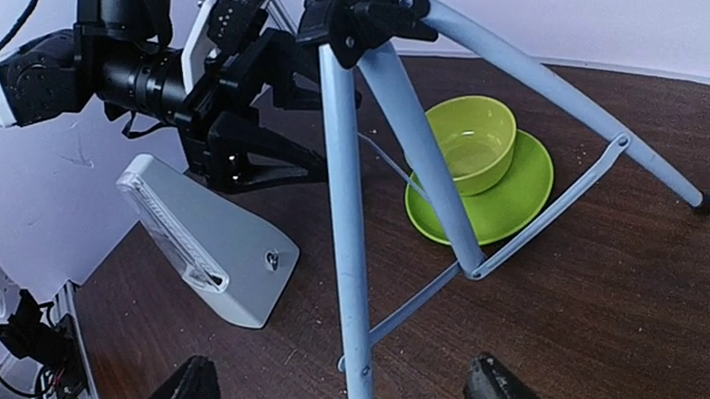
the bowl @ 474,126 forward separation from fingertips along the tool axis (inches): 13.1
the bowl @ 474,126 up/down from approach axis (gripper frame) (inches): down: 1.8
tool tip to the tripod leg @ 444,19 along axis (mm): 115
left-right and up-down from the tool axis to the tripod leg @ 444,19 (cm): right: 4.7, then up: 7.7
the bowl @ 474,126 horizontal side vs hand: right
